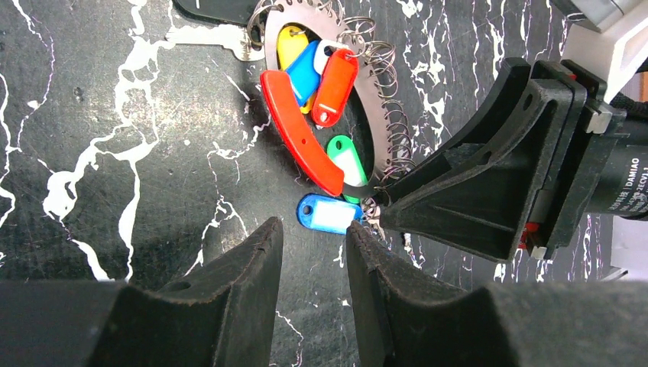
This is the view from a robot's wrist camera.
[INFO] the blue tag seen at x=304, y=76 lateral offset from jaws: 0.006 meters left
[INFO] jaw tips to the blue tag seen at x=304, y=76 forward along the approach axis: 0.091 meters
